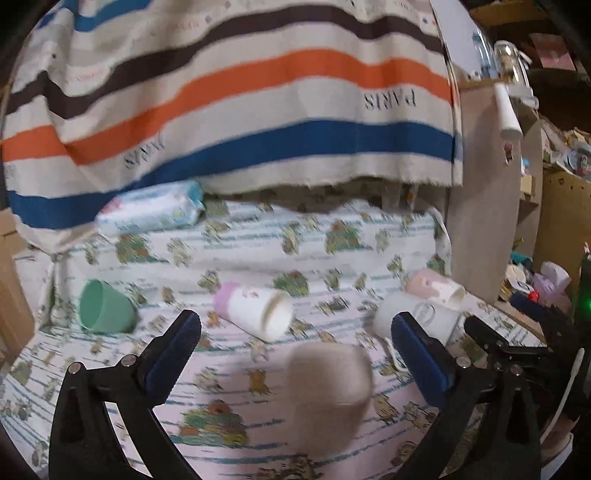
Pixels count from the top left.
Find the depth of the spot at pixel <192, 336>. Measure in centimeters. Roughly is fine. 10cm
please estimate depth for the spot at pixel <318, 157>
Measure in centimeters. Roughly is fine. 34cm
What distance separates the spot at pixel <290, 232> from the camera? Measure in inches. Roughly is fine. 15in
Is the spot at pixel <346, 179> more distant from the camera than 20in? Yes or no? No
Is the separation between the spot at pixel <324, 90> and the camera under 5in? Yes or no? No
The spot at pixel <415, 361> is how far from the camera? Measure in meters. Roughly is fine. 0.08m
